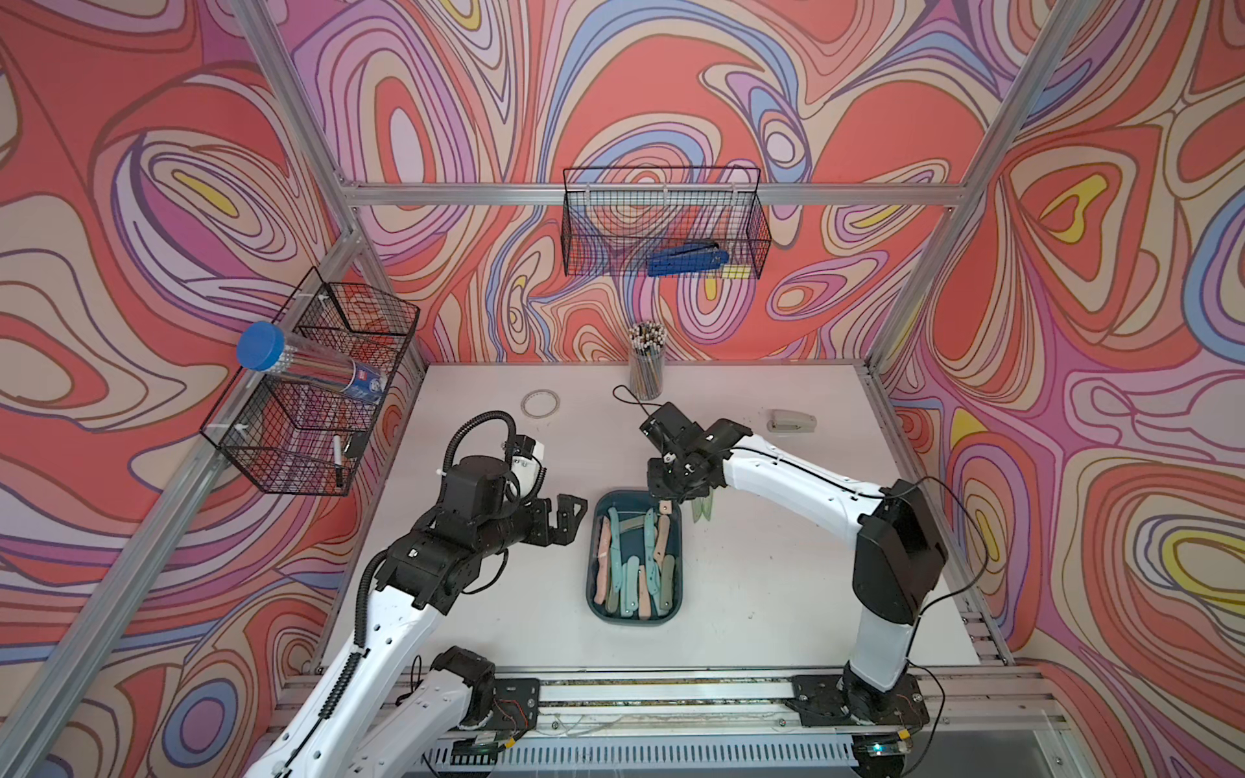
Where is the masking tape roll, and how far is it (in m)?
(558, 403), 1.147 m
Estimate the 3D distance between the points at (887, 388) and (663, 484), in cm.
78.8
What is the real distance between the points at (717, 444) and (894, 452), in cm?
67.9
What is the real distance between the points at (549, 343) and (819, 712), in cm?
94.3
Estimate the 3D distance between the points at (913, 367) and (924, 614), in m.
0.75
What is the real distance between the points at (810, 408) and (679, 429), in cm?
58.7
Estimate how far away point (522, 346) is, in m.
1.22
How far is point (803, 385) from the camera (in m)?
1.20
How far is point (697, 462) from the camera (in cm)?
61.5
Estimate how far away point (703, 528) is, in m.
0.95
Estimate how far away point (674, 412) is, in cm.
69.5
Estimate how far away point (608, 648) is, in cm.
80.7
